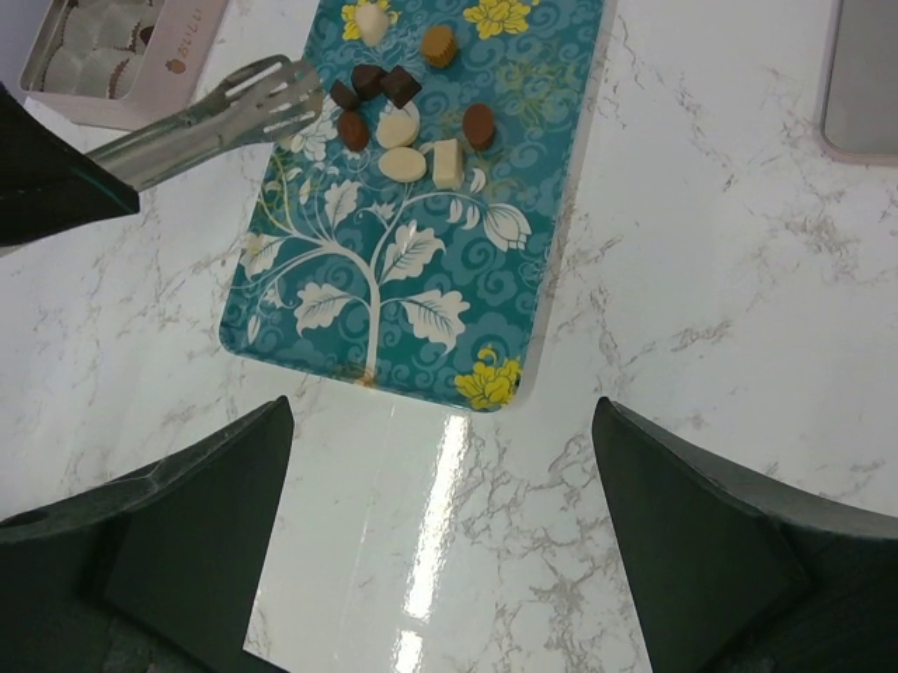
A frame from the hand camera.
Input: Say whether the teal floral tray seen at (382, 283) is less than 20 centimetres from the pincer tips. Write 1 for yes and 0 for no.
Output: 0
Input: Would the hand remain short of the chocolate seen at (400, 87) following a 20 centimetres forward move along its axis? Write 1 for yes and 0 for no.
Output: 1
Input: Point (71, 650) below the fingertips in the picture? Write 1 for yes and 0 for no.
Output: 1
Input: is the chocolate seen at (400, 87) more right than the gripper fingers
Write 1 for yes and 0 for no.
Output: 0
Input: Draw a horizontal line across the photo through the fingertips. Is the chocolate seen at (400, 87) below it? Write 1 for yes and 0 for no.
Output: 0
